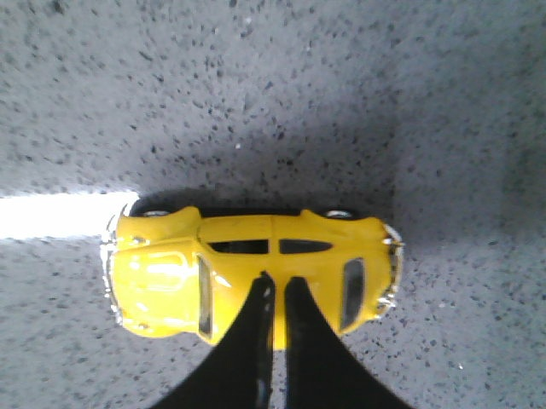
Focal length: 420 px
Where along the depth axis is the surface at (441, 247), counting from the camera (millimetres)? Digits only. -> 174
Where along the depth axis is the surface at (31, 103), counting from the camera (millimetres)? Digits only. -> 153
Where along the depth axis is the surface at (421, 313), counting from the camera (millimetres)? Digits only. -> 181
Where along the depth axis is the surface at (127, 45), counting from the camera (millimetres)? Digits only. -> 150
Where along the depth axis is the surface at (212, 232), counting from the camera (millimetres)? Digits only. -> 139
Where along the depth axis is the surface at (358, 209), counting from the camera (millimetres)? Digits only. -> 169
